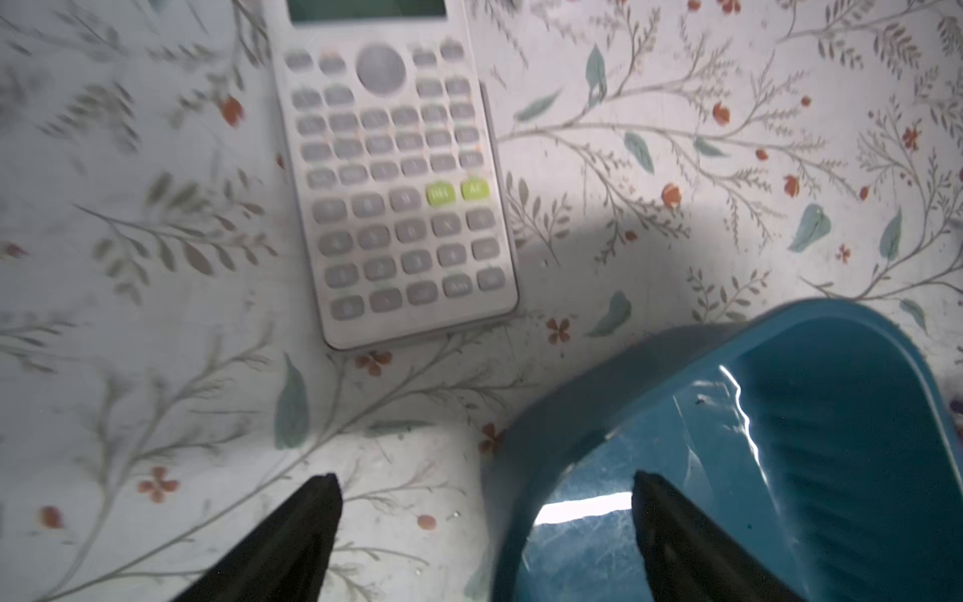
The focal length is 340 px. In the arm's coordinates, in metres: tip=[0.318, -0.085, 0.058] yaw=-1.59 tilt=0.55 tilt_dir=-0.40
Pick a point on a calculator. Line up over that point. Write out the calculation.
Calculator: pixel (400, 183)
Where the gripper would land: (481, 491)
Gap right in the picture: about -0.023 m
Gap up in the picture: about 0.094 m
Picture right, in the arm's axes = (cos(yaw), sin(yaw)) = (cos(-1.59), sin(-1.59)) = (-0.019, -1.000)
Picture up, in the arm's axes = (-sin(yaw), cos(yaw)) = (1.000, -0.019)
Move = gap right * picture right + gap up * picture up = -0.023 * (-0.019, -1.000) + 0.094 * (1.000, -0.019) = (0.094, 0.021) m
New position = tip + move = (0.318, -0.085) + (0.094, 0.021) = (0.412, -0.064) m
Distance to move = sqrt(0.094^2 + 0.021^2) = 0.096 m
Lined up already (within 0.02 m)? 0.096 >= 0.02, so no
